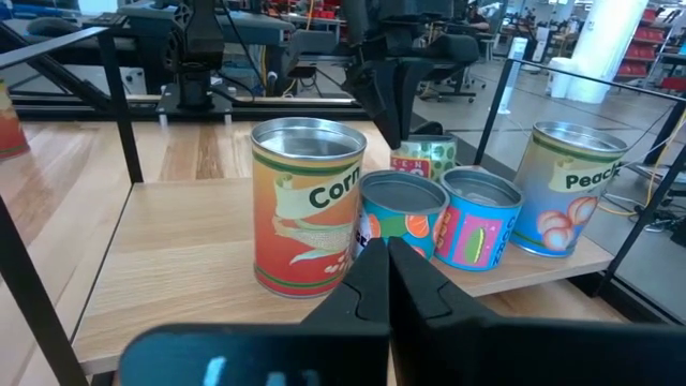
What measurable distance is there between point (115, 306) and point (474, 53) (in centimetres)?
36.1

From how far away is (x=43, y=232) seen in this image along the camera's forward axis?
32.6 centimetres

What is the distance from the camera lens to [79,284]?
0.899ft

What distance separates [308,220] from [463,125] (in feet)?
13.518

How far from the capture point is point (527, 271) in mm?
281

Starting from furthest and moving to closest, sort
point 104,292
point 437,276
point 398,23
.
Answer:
point 398,23 > point 104,292 > point 437,276

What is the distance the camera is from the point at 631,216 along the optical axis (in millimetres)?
2551

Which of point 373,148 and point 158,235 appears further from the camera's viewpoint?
point 373,148

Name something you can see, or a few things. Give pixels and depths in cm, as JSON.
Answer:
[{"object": "tall Corn can", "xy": [306, 204], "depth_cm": 19.4}]

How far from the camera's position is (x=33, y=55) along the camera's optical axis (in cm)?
16.2

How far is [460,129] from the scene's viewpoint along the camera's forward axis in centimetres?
391.1

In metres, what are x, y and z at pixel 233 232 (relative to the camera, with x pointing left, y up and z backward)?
(0.092, -0.029, -0.282)

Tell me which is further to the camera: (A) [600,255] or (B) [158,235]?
(A) [600,255]

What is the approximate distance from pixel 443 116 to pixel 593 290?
14.021 ft

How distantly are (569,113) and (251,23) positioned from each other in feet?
17.694

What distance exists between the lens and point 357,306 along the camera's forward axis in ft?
0.208

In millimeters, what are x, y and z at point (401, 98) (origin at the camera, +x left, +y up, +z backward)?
(-50, 90, -319)

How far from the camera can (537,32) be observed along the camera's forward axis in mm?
4663
